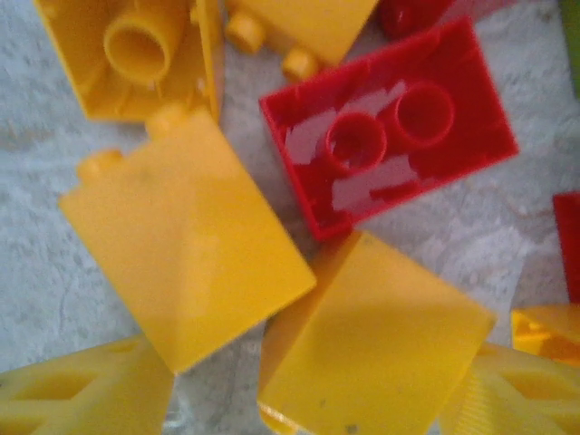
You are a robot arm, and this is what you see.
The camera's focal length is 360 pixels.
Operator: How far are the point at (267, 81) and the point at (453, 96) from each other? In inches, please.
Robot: about 1.8 in
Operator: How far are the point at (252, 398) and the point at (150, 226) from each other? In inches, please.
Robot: about 2.4 in
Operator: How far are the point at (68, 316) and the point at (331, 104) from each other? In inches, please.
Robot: about 3.5 in
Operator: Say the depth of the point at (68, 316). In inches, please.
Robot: about 3.7 in
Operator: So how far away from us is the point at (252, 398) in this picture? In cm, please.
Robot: about 9.7 cm
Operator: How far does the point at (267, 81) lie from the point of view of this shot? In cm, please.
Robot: about 9.4 cm
